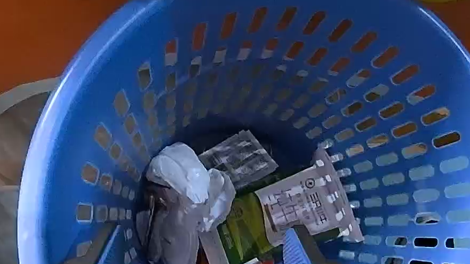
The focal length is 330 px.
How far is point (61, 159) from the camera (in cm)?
10.5
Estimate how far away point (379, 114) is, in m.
0.22
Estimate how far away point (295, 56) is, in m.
0.21
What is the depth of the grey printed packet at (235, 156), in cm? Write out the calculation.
True size: about 5.4 cm
Endpoints: (224, 140), (253, 184)
Size in the image = sqrt((253 - 224)^2 + (184 - 140)^2) = 53 px
Depth = focal length * true size / size in the image = 330 * 5.4 / 53 = 33.6 cm
